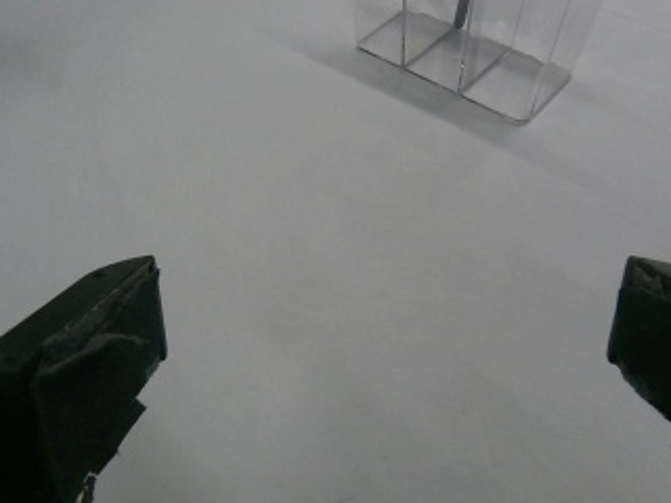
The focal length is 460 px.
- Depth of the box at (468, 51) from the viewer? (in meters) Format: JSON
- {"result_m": 0.239}
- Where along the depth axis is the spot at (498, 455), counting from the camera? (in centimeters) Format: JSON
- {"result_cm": 16.4}
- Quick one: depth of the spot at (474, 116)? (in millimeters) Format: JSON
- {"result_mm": 257}
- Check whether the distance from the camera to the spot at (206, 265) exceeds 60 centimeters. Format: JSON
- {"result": false}
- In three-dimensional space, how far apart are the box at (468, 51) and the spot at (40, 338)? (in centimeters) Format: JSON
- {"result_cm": 24.0}
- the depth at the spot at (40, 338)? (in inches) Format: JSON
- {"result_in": 2.4}
